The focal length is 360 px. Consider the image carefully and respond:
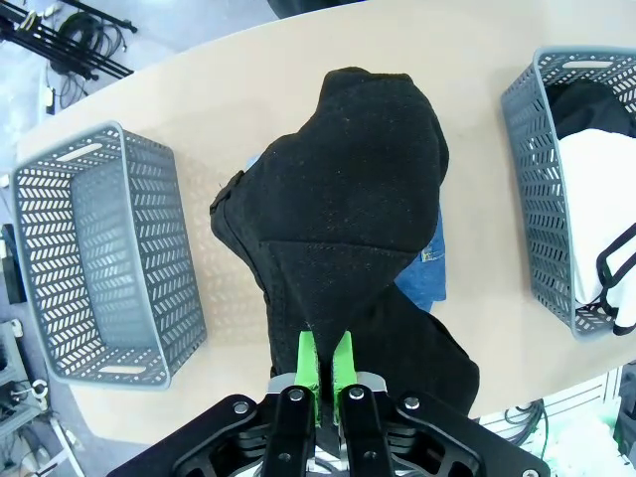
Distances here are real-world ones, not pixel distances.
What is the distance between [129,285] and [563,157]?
22.85 inches

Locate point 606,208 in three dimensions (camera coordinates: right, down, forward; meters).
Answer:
(0.280, -0.031, 0.266)

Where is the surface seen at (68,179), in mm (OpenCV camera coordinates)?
(-392, -96, 467)

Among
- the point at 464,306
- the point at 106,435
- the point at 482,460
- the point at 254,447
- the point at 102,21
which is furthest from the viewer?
the point at 102,21

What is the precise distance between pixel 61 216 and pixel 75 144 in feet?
0.523

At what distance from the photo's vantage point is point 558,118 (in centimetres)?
34.2

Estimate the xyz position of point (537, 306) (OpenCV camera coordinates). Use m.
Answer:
(0.297, 0.089, 0.415)

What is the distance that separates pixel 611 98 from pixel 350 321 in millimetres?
431

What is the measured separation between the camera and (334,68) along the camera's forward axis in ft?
1.359

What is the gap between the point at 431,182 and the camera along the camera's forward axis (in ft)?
0.439

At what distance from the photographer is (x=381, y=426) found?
0.089 meters

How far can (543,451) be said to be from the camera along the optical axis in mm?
553

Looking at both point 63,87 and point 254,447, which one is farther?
point 63,87

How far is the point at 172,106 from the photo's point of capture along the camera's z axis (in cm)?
44.6

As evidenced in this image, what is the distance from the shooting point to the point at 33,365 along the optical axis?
158.5 cm

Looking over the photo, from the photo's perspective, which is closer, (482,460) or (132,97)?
(482,460)

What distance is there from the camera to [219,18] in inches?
49.76

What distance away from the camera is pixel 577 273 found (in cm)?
30.0

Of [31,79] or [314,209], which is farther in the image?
[31,79]

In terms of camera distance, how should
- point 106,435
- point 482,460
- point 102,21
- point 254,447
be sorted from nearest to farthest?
point 482,460 → point 254,447 → point 106,435 → point 102,21

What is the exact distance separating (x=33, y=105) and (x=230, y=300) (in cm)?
182.0

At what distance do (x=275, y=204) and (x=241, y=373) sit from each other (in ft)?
1.302

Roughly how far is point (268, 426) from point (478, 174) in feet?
1.316
